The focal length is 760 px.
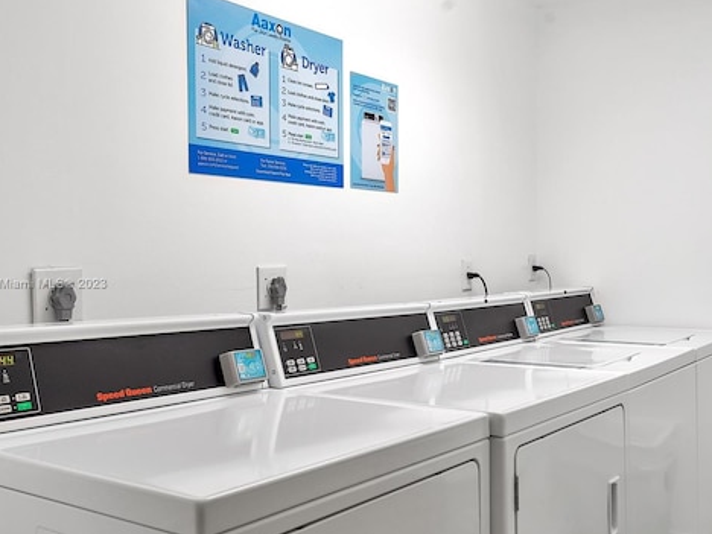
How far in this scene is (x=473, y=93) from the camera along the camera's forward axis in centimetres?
325

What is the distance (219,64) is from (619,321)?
2.21 m

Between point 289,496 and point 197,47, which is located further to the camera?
point 197,47

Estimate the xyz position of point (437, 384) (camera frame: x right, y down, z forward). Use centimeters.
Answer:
(20, 29, 186)

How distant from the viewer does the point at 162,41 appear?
2044 millimetres

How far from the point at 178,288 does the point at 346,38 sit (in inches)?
42.7

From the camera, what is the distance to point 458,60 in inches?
124

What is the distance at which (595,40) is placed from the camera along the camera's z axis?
355cm

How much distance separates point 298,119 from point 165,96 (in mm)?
489

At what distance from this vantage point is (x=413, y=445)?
1244mm

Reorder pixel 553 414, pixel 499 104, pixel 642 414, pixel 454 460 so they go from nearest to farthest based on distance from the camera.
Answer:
pixel 454 460, pixel 553 414, pixel 642 414, pixel 499 104

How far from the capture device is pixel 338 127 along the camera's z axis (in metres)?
2.57

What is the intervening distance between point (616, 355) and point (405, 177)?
102cm

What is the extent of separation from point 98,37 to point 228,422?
3.44ft

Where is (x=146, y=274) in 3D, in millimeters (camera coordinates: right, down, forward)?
(-541, 20, 2003)

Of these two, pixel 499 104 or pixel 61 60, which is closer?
pixel 61 60

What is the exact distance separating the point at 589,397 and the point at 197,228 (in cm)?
113

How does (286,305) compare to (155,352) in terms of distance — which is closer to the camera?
(155,352)

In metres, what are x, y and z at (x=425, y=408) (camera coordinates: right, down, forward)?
(0.14, 0.28, 1.51)

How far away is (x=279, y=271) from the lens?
7.69ft

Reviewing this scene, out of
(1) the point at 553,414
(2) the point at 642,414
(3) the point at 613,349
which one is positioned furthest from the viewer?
(3) the point at 613,349

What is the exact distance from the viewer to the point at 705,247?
323 centimetres

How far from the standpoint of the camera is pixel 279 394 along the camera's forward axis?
5.70 feet
